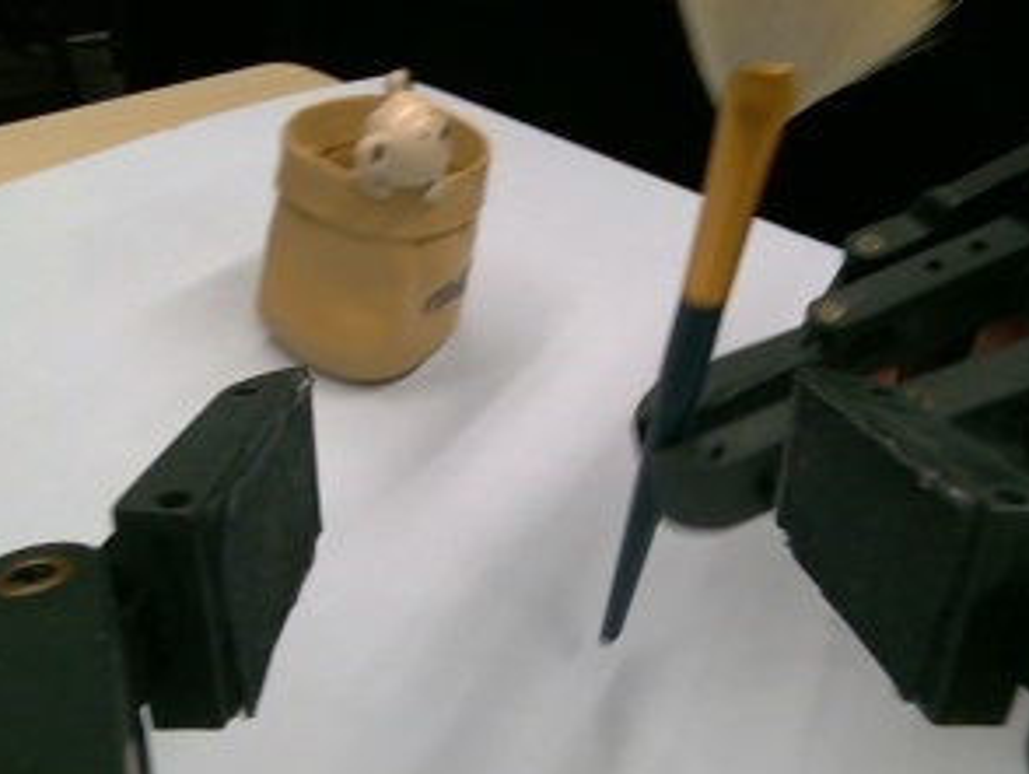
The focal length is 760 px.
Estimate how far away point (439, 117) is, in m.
0.222
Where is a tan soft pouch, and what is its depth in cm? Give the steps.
Pixel: (369, 253)
Edge pixels: (269, 222), (469, 255)
Size in the image = sqrt((469 - 269)^2 + (255 - 222)^2) = 203 px
Physical size ≈ 6.9 cm
Distance = focal length * physical size / size in the image = 760 * 6.9 / 203 = 25.8 cm
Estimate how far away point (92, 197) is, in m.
0.337
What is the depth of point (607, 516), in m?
0.255
